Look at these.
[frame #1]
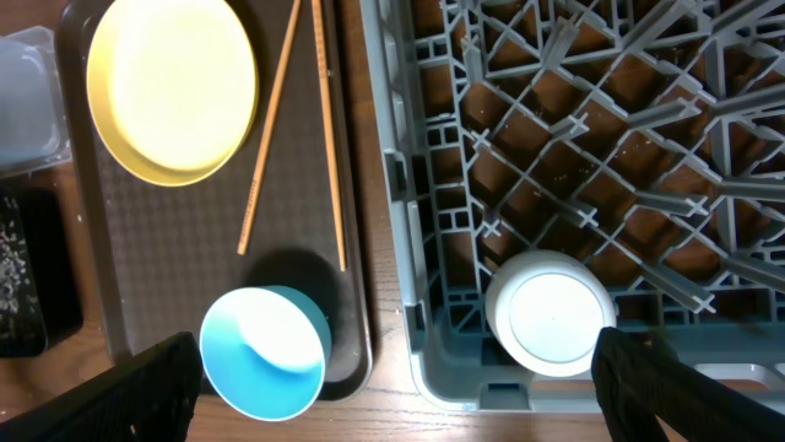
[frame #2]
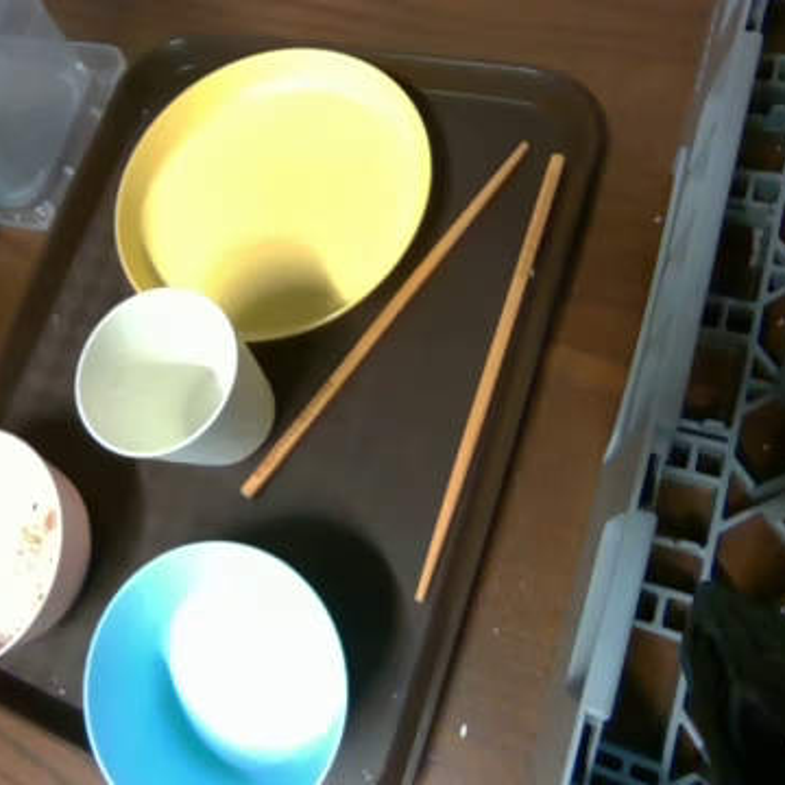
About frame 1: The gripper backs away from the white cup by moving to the left.
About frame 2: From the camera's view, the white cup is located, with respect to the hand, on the left.
